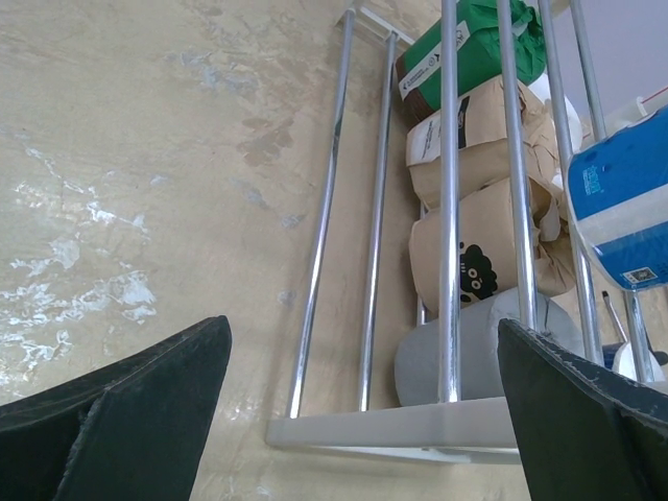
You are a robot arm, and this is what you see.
1. Which way does the green roll travel if it's shoved outward, away from the photo's middle, right or left?
right
2. If the green roll were slid right in the camera's view with the gripper held still, would the two get closer?
no
